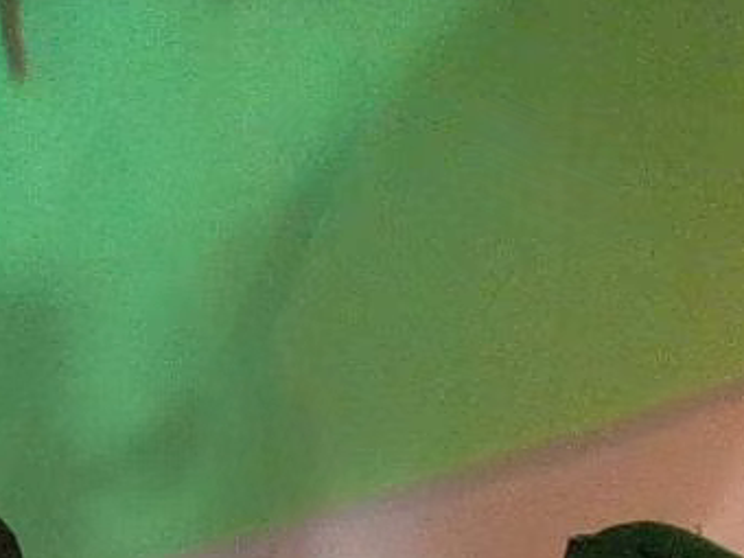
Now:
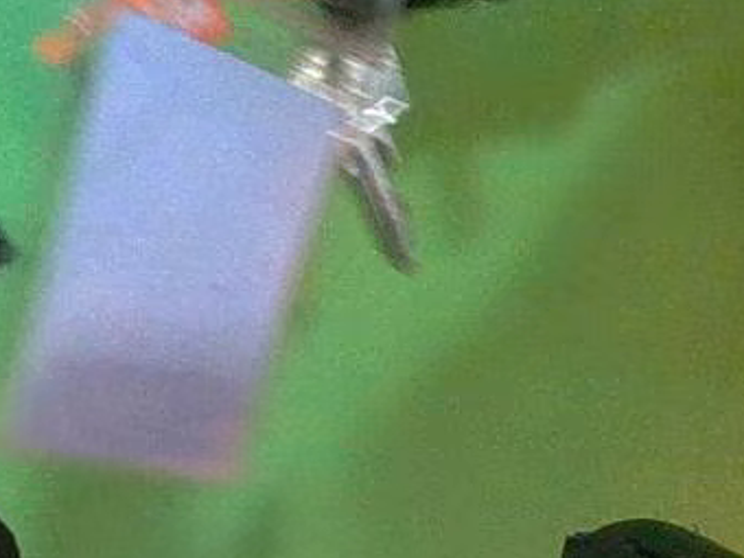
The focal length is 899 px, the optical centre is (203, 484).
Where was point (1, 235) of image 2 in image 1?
out of view
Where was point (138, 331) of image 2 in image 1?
moved
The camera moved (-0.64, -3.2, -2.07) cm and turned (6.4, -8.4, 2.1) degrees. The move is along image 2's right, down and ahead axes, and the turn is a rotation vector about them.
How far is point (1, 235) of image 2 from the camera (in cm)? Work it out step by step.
Match in image 1: out of view, so can't triangulate
Depth ≈ 29.7 cm
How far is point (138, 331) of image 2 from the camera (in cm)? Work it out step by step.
Match in image 1: it moved, so can't triangulate
Depth ≈ 17.1 cm
